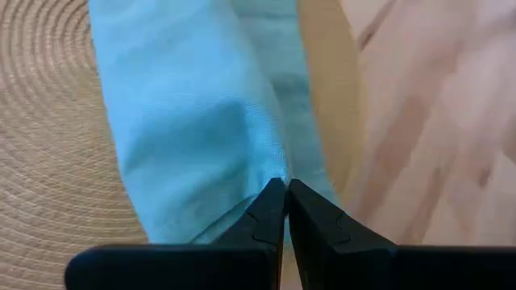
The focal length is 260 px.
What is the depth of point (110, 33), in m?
0.17
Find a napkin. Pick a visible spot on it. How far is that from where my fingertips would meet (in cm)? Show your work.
Where the fingertips would meet: pixel (284, 192), depth ~ 11.0 cm
Napkin: pixel (185, 121), depth ~ 14.6 cm
Ahead = object depth - fingertip depth = 14.6 - 11.0 = 3.6 cm
Right of the fingertips ~ -5.2 cm
Down from the fingertips ~ -3.4 cm
Distance = sqrt(ahead**2 + right**2 + down**2) = sqrt(3.6**2 + (-5.2)**2 + (-3.4)**2) = 7.2 cm
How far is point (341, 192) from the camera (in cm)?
19.5
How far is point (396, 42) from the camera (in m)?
0.24
